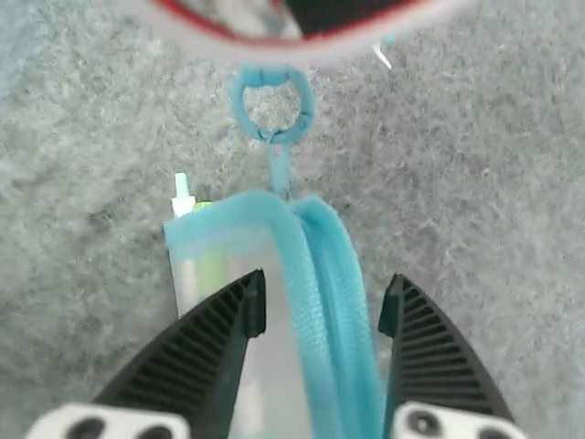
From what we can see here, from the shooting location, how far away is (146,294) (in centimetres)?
20.4

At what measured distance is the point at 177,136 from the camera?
21.4 centimetres

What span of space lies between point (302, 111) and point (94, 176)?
0.11 meters

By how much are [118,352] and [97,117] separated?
11.6 centimetres

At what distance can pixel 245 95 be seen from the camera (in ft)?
0.74

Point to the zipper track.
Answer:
[319, 273]

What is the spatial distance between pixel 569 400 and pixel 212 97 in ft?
0.94

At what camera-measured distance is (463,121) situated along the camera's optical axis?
26.2 cm

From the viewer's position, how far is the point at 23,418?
188 millimetres

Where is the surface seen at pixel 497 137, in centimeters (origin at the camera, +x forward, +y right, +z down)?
(26.7, 12.6, -5.3)

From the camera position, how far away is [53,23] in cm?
20.4

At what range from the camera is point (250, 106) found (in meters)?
0.23

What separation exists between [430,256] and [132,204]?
0.17 metres

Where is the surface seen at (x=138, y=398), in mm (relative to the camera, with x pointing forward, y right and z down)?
(80, -32, 35)

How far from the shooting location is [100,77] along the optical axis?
0.21 meters

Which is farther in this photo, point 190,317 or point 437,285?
point 437,285

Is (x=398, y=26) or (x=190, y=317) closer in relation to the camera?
(x=190, y=317)

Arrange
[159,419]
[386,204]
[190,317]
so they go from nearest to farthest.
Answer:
[159,419] → [190,317] → [386,204]
